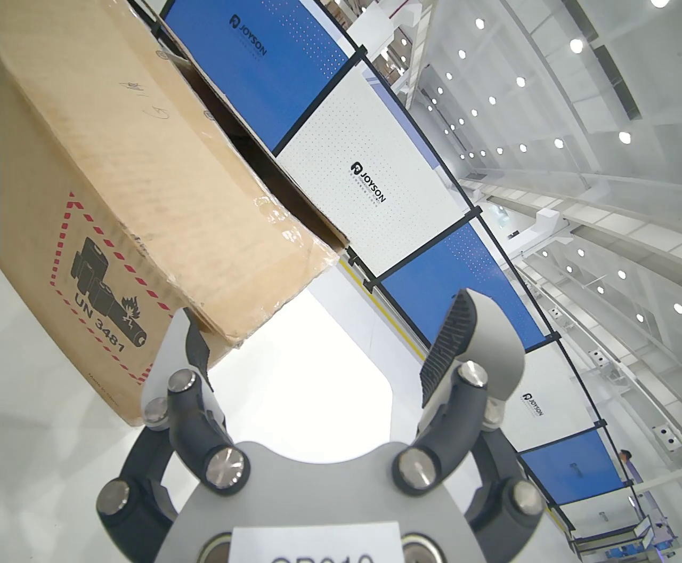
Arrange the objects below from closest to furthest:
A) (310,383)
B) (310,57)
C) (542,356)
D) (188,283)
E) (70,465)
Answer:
(188,283) → (70,465) → (310,383) → (310,57) → (542,356)

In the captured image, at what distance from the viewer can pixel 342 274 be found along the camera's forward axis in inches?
86.62

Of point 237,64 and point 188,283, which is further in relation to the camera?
point 237,64

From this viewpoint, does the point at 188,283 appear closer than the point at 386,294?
Yes

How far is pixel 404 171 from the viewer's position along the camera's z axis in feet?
7.100

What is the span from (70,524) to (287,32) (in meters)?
2.764

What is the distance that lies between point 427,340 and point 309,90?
2.620 metres

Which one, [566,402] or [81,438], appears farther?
[566,402]

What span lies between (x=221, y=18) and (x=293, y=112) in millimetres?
947

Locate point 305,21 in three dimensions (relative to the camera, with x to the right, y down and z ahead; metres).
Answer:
(-0.202, -2.024, 1.840)

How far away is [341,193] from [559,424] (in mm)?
3599

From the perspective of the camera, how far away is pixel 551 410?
278.0 centimetres

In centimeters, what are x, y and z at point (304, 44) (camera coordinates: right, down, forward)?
(-21.1, -188.1, 190.7)

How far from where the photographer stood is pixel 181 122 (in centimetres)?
17.7

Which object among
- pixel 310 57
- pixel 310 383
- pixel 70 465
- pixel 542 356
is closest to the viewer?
pixel 70 465

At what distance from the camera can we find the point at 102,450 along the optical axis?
7.33 inches

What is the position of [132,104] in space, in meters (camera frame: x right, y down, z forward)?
(-0.127, -0.115, 0.155)

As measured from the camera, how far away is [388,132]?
207.6 cm

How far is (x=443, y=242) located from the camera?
7.667 ft

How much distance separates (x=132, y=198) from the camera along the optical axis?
0.428 ft

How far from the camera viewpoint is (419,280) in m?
2.543

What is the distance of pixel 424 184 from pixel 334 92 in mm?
1072

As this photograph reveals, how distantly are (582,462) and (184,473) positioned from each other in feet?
15.356
